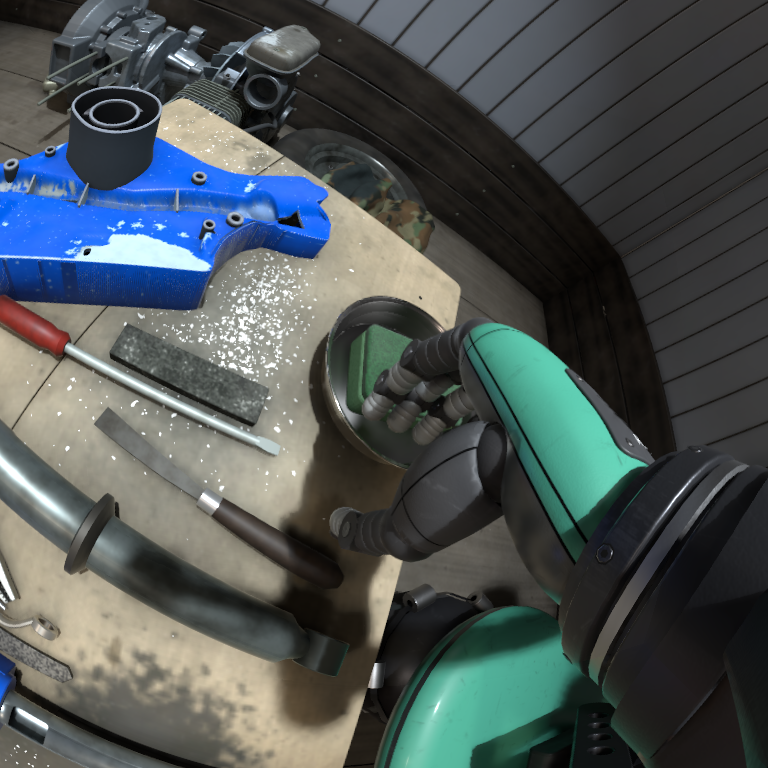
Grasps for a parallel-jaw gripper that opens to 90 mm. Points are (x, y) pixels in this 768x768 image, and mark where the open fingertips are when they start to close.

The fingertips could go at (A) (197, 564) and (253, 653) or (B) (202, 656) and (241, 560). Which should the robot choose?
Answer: B

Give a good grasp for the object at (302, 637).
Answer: [[194, 644], [228, 564]]

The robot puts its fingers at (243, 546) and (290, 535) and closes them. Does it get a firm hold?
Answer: No

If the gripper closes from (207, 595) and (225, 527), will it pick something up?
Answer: No

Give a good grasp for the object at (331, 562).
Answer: [[206, 535], [235, 487]]

